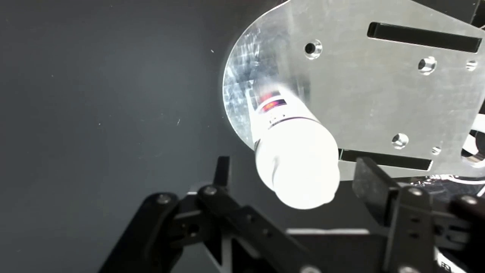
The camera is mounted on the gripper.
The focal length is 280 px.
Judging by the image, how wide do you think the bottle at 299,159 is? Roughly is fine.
I'd say 5 centimetres.
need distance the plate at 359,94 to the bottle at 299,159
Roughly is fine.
My estimate is 12 centimetres.
